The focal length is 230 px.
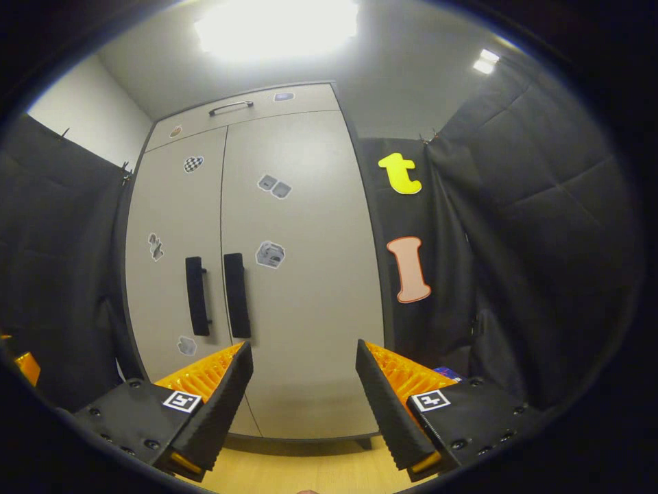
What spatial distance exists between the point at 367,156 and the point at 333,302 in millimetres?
971

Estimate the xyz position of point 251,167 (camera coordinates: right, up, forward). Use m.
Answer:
(-0.140, 0.169, 0.365)

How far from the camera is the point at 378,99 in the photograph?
1.012 m

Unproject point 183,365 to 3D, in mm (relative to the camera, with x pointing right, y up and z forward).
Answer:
(-270, -257, 292)

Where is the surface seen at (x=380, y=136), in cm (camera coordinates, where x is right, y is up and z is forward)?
(30.1, 69.3, 107.0)

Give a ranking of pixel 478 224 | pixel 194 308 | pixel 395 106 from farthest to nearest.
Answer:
pixel 395 106 → pixel 478 224 → pixel 194 308

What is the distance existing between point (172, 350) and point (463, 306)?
104.3cm

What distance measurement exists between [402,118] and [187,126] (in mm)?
1192

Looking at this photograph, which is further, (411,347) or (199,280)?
(411,347)

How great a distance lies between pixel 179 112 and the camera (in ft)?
1.308

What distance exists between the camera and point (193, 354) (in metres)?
0.299

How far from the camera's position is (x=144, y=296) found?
309 mm

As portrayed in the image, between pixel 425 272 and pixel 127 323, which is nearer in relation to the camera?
pixel 127 323

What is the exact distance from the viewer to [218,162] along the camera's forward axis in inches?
14.42

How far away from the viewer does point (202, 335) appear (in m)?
0.277

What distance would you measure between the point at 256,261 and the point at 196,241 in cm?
12.3

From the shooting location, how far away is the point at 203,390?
68mm

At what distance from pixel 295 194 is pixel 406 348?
2.891ft

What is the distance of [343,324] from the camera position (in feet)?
1.048

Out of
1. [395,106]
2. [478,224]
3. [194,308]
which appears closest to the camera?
[194,308]

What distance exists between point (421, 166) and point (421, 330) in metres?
0.911

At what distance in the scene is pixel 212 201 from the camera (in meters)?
0.350

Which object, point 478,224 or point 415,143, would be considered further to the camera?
point 415,143
